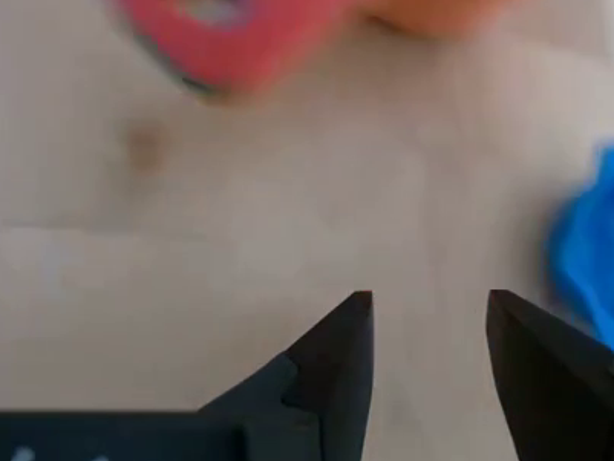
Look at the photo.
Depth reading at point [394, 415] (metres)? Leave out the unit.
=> 0.134
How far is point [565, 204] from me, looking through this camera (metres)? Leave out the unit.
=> 0.161
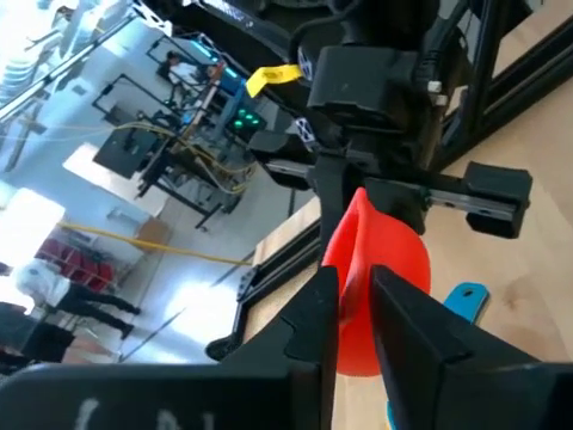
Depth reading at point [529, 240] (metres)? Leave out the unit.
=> 0.341
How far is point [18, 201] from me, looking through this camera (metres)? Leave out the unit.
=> 4.730
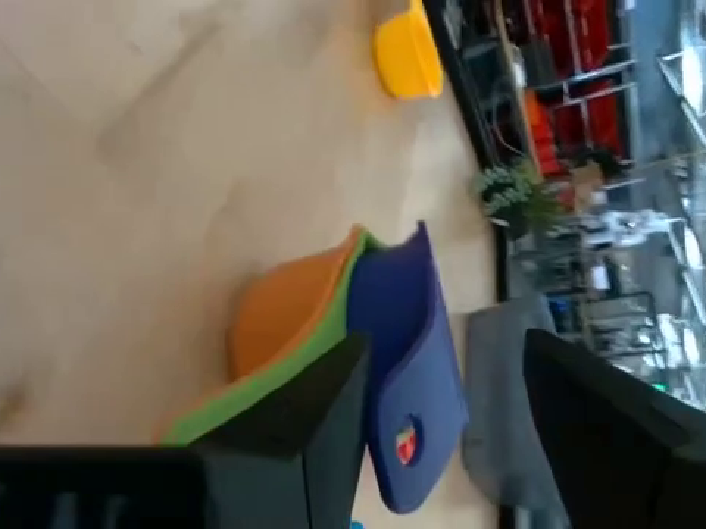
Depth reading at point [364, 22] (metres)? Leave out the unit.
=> 0.387
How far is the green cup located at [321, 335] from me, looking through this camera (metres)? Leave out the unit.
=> 0.148
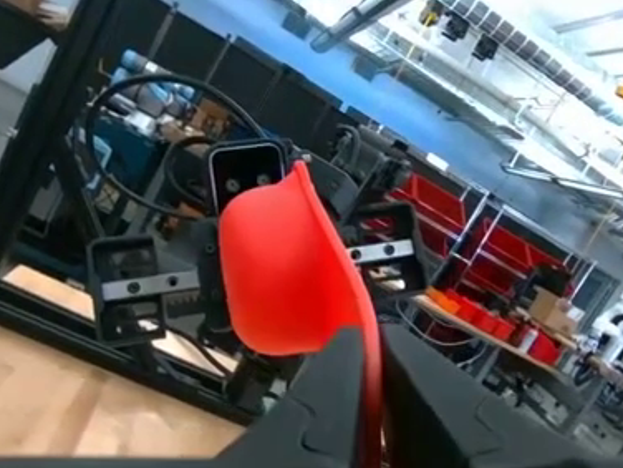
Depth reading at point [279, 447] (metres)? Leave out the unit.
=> 0.059
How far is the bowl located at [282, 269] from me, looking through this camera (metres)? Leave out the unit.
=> 0.156
